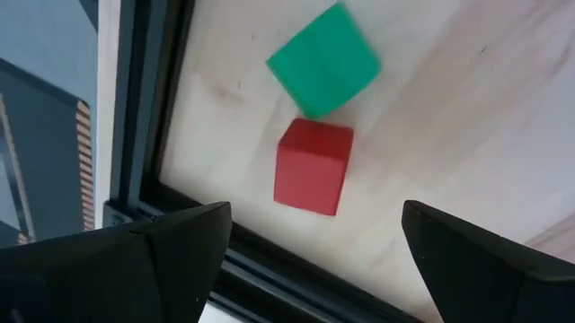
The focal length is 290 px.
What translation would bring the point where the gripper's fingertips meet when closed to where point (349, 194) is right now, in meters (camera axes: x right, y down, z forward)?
(0.021, -0.003, 0.045)

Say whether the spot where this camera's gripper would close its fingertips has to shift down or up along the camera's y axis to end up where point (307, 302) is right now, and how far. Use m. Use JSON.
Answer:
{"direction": "down", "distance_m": 0.075}

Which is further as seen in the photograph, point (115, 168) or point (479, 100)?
point (115, 168)

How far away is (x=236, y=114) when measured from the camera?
147mm

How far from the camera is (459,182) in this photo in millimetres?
135

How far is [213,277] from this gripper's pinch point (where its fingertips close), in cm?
4.3

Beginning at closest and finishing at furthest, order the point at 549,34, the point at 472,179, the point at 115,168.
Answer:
the point at 549,34, the point at 472,179, the point at 115,168

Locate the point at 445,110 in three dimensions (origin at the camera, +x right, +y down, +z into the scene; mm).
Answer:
(64, -22, 120)

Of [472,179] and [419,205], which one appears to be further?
[472,179]

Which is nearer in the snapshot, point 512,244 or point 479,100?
point 512,244

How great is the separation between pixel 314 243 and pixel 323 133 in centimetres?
8.2

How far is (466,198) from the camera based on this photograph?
13.8 cm

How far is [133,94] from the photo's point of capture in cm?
13.7

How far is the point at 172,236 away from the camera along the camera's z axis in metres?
0.07

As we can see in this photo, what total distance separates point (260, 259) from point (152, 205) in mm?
76

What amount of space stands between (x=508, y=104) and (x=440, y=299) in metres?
0.08

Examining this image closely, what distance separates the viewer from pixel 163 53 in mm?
123

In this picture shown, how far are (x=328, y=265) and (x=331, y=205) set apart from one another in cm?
7.7

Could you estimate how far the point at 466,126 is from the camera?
121 mm

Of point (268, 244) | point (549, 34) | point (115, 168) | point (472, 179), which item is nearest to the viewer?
point (549, 34)

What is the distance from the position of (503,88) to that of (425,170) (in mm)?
45

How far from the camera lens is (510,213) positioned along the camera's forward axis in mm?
136

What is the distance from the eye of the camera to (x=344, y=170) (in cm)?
11.8

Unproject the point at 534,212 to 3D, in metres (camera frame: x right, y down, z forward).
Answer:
(0.113, 0.022, 0.133)

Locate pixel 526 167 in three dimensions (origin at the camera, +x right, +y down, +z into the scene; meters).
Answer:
(0.101, 0.001, 0.123)

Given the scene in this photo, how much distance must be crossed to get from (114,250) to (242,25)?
10.5 centimetres

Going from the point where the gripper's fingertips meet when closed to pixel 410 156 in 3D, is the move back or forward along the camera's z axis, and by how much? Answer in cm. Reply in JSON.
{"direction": "forward", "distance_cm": 2.5}
